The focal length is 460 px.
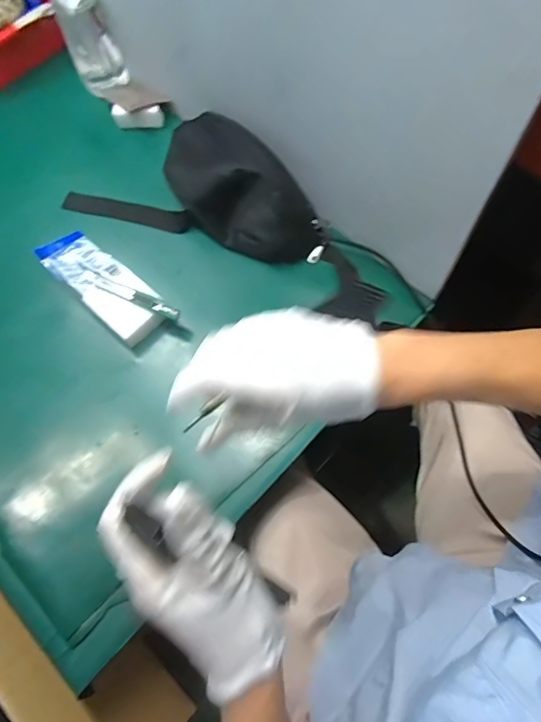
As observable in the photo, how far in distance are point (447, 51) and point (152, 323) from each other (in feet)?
1.44

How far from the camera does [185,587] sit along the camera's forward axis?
0.24 metres

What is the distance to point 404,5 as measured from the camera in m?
0.42

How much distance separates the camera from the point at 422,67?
0.45 m

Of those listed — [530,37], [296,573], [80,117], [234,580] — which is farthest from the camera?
[80,117]

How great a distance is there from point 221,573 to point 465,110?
46.3 cm

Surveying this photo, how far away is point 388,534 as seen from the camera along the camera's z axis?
3.880 ft

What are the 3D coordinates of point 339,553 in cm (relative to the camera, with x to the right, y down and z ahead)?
(8.0, 21.9, 51.4)

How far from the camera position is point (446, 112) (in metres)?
0.46

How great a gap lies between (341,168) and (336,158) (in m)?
0.01

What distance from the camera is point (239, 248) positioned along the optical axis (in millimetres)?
654

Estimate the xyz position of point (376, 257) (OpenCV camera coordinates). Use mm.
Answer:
(144, -140, 621)

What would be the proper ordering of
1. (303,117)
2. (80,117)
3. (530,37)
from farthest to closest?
1. (80,117)
2. (303,117)
3. (530,37)

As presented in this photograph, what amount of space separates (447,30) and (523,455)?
18.82 inches

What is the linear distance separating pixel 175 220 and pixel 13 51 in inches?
18.42

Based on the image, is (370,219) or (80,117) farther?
(80,117)

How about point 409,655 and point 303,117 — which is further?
point 303,117

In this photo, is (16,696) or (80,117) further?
(80,117)

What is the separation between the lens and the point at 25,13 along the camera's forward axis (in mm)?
829

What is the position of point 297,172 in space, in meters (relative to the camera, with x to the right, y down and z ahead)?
(0.038, -0.255, 0.625)

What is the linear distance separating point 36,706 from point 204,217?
2.057ft

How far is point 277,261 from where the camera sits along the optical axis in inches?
25.81

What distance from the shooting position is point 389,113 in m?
0.50
